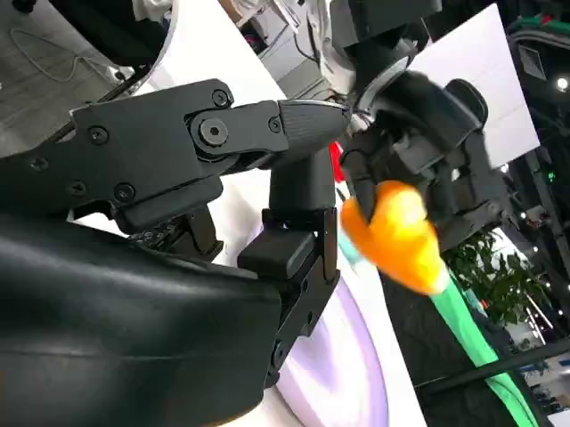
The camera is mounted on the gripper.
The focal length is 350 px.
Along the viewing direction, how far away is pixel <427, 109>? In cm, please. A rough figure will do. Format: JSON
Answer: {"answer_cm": 22}
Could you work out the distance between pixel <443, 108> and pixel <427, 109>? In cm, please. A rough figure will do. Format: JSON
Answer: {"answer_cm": 1}
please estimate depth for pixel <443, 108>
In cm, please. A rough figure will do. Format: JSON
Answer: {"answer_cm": 22}
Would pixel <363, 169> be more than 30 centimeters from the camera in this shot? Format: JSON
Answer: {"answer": false}
